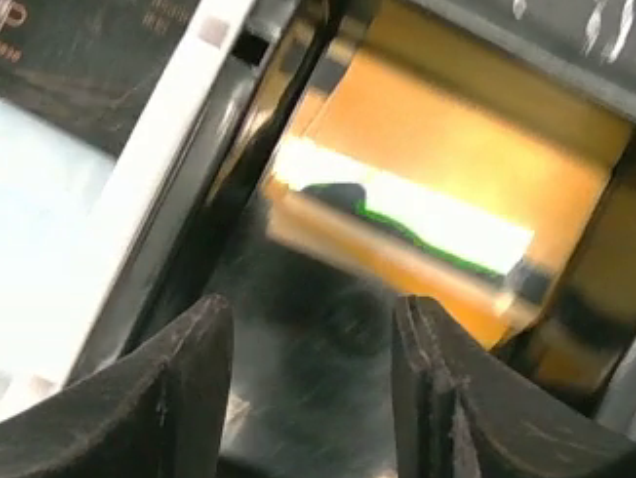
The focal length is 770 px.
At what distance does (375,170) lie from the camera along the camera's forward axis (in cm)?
23.3

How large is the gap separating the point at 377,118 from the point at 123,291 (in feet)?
0.322

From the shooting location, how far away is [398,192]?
0.765 feet

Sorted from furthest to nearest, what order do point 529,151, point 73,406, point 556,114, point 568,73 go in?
point 529,151 > point 556,114 > point 568,73 > point 73,406

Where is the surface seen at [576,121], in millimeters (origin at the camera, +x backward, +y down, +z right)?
(-199, -31, 68)

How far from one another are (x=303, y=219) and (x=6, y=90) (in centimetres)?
10.1

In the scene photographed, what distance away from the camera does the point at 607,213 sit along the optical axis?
0.723 feet

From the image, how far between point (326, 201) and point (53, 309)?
9.2 centimetres

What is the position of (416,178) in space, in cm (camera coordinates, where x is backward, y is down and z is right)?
(-23.3, -1.8, 3.0)

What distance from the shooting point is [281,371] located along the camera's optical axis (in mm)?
248

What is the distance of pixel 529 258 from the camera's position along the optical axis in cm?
23.4

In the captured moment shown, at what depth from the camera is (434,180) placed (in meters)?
0.233

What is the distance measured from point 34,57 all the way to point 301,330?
4.68 inches

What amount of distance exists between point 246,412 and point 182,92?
119mm

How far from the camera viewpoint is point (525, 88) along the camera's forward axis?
19.5 cm

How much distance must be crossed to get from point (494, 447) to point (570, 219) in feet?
0.568

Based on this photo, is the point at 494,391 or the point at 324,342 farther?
the point at 324,342

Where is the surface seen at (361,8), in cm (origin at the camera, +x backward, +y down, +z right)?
(-19.4, -5.9, 1.1)

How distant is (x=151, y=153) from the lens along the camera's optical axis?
0.558 feet

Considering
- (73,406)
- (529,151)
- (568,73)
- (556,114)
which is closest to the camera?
(73,406)

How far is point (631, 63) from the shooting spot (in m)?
0.243

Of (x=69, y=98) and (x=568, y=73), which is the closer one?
(x=568, y=73)

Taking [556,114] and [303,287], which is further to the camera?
[303,287]
